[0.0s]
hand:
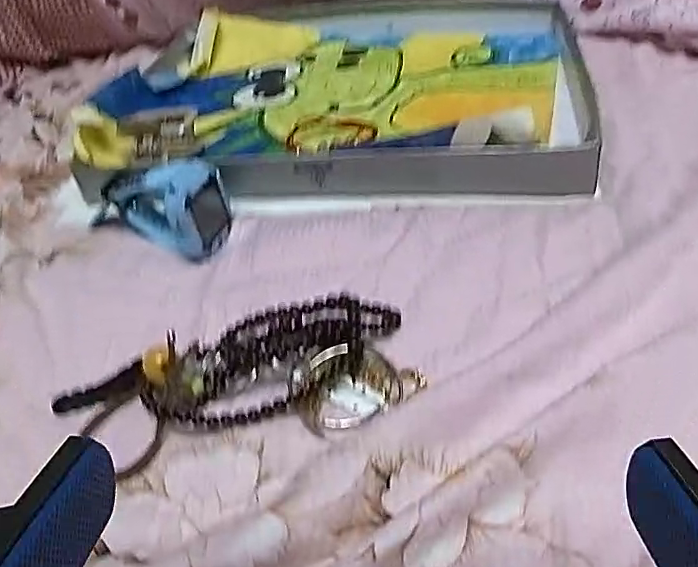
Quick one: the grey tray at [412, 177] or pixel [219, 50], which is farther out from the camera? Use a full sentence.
Ranking pixel [219, 50] and the grey tray at [412, 177] by depth, the farther comes out as pixel [219, 50].
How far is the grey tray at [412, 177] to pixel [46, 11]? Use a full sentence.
The distance of the grey tray at [412, 177] from pixel [46, 11] is about 49.6 centimetres.
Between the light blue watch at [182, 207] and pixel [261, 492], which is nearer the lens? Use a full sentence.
Pixel [261, 492] and the light blue watch at [182, 207] differ in depth, and the closer of them is pixel [261, 492].
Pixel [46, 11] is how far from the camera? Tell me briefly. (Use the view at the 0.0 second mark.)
The distance between the lens and pixel [46, 11] is 57.1 centimetres.
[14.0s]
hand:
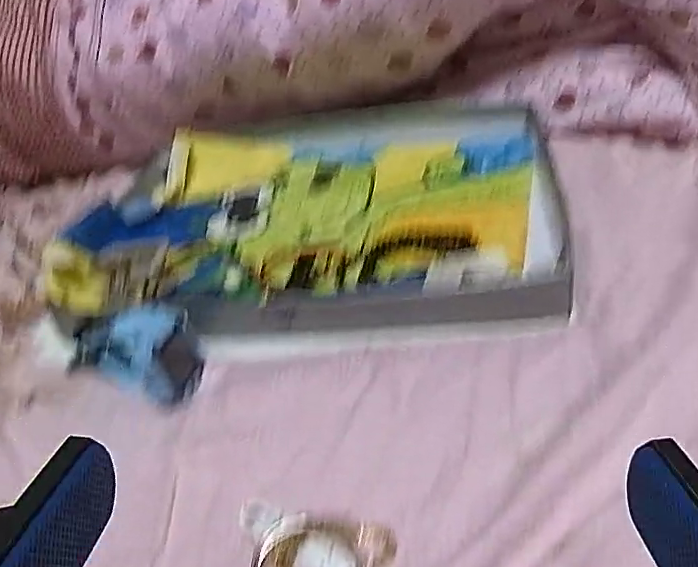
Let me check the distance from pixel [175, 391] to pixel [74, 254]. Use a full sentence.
Pixel [74, 254] lies at a distance from pixel [175, 391] of about 15.9 centimetres.
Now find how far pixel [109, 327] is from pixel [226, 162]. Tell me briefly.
The Euclidean distance from pixel [226, 162] to pixel [109, 327] measures 25.9 centimetres.
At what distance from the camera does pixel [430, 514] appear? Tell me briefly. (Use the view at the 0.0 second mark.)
The camera is separated from pixel [430, 514] by 20.2 centimetres.
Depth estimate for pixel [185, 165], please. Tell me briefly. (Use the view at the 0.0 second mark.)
The photo places pixel [185, 165] at a depth of 33.0 centimetres.
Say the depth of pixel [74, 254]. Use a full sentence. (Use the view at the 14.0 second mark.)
The estimated depth of pixel [74, 254] from the camera is 42.2 centimetres.
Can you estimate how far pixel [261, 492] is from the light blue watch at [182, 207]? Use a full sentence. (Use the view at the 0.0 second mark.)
The light blue watch at [182, 207] and pixel [261, 492] sit about 16.3 centimetres from each other.
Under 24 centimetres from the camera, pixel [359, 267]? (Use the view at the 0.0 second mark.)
No.
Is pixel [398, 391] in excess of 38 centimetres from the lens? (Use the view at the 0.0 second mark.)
No.
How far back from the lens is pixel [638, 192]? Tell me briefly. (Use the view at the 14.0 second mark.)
The depth of pixel [638, 192] is 39.6 centimetres.
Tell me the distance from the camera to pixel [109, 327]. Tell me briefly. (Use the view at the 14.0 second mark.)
The depth at pixel [109, 327] is 34.0 centimetres.
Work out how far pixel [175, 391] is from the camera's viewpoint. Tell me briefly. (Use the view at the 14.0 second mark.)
Looking through the camera, pixel [175, 391] is about 33.3 centimetres away.
